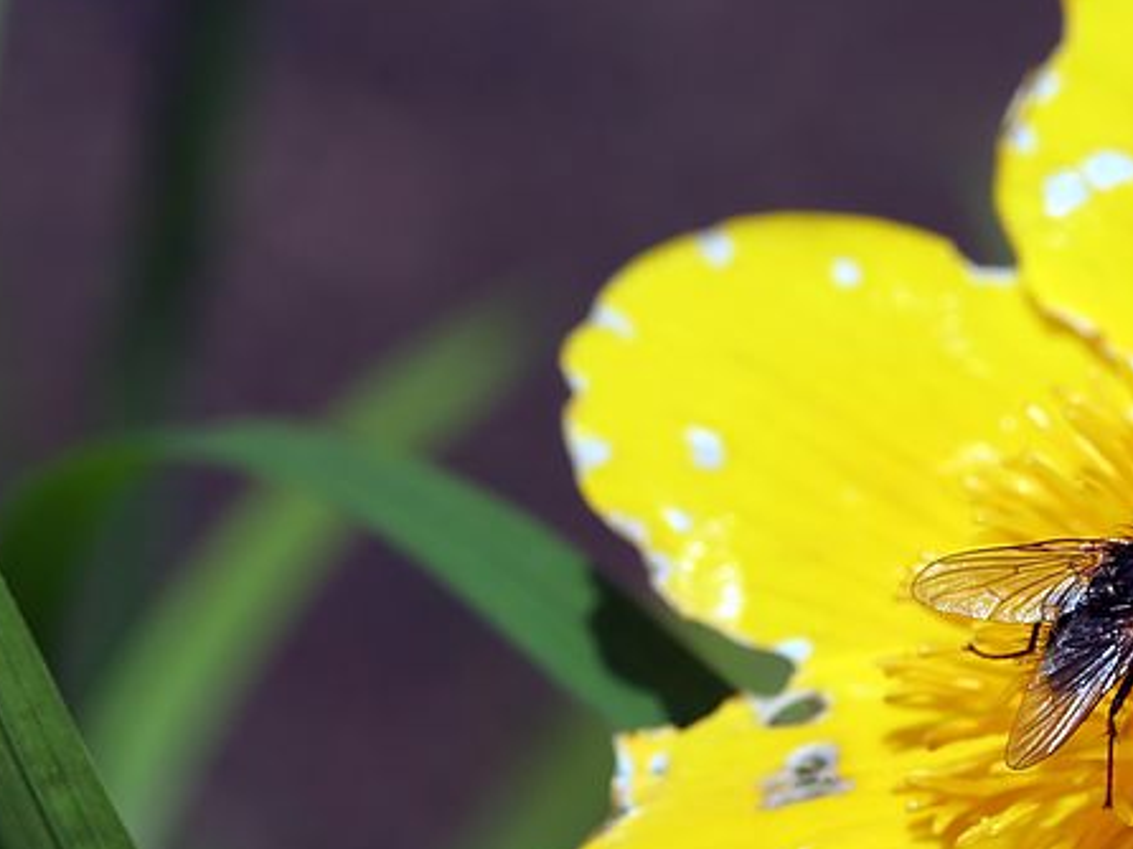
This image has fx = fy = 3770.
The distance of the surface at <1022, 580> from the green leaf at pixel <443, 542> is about 1.5 cm.
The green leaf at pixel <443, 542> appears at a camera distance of 9.8 cm.
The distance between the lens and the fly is 8.9 cm.
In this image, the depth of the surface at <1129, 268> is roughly 10.1 cm.
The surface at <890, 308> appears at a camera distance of 10.3 cm.
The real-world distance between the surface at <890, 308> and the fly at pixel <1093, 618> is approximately 1.7 cm.
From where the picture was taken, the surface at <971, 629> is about 9.6 cm away.
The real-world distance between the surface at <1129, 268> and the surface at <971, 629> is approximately 1.2 cm.
